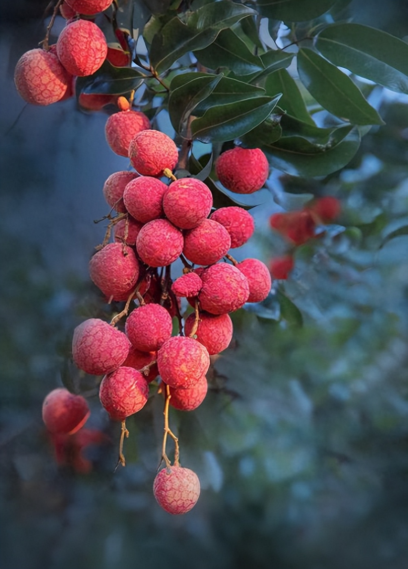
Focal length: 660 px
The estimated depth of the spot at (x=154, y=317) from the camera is 0.360 m.
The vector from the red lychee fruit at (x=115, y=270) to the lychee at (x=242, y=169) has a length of 0.108 m.
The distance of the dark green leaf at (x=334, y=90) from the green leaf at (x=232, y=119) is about 0.147 m.
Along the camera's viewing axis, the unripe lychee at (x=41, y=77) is 0.406 m out.
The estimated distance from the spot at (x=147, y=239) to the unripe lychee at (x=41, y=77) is 0.133 m.
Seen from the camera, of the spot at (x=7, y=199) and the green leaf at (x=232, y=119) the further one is the spot at (x=7, y=199).
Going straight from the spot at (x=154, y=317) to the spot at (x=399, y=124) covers 0.415 m.
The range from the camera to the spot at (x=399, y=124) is 0.662 m.
